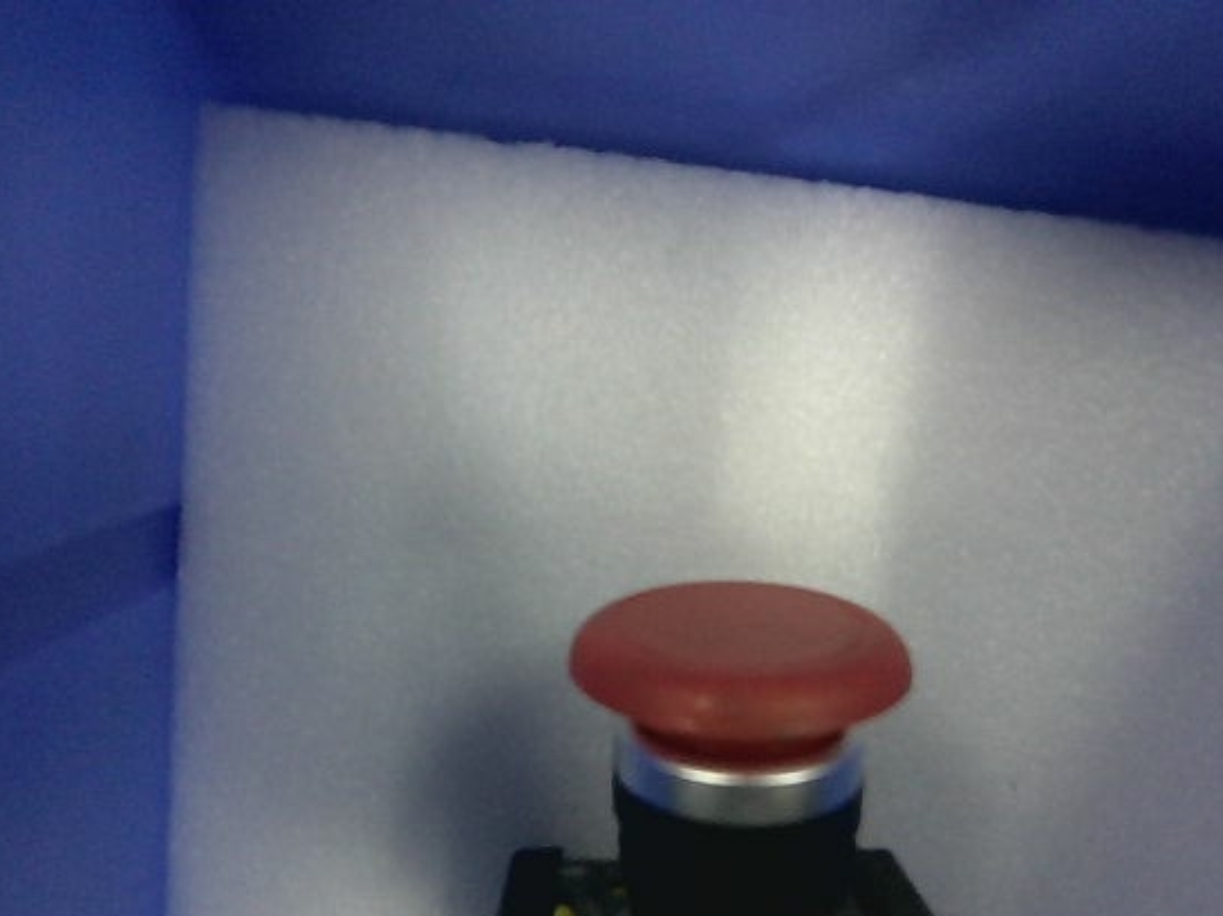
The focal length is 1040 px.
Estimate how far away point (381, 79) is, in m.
0.13
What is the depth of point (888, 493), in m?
0.15
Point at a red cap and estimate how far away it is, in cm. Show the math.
Location: (729, 673)
Opposite edges: (572, 675), (910, 675)
Apparent span = 910 - 572 = 338 px
True span ~ 4.3 cm
Depth = focal length * true span / apparent span = 1040 * 4.3 / 338 = 13.2 cm
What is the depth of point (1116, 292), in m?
0.14
